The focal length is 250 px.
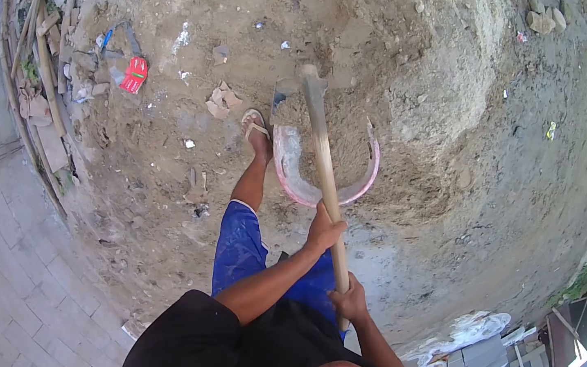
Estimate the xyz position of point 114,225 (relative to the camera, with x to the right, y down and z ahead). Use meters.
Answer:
(-1.183, 0.321, 1.358)

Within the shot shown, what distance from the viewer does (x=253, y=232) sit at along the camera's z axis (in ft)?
2.415

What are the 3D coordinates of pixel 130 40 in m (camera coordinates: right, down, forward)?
(-0.695, -0.595, 0.777)

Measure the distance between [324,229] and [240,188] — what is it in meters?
0.410

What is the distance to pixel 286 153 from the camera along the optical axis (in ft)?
3.477

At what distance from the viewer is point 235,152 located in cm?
115.0

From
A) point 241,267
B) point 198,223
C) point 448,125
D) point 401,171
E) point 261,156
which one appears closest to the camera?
point 241,267

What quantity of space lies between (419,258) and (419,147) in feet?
2.895

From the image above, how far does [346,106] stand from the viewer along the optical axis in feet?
3.038

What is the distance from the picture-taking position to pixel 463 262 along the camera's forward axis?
151.0cm

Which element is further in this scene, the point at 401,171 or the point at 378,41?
the point at 401,171

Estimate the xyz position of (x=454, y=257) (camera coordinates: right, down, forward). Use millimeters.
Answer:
(1137, 552, 1467)

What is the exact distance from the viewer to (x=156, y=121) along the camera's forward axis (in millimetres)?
1019

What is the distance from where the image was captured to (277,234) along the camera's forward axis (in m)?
1.449

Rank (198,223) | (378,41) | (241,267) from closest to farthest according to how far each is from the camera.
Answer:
(241,267) → (378,41) → (198,223)

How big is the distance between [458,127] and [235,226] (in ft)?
2.979

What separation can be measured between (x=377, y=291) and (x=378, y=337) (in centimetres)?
132.7

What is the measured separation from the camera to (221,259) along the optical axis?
0.651 metres

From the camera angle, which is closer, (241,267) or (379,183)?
(241,267)

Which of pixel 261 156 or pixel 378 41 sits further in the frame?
pixel 261 156

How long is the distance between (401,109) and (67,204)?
2.098 m

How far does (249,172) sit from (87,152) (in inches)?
45.00

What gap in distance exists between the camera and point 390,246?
4.864 ft
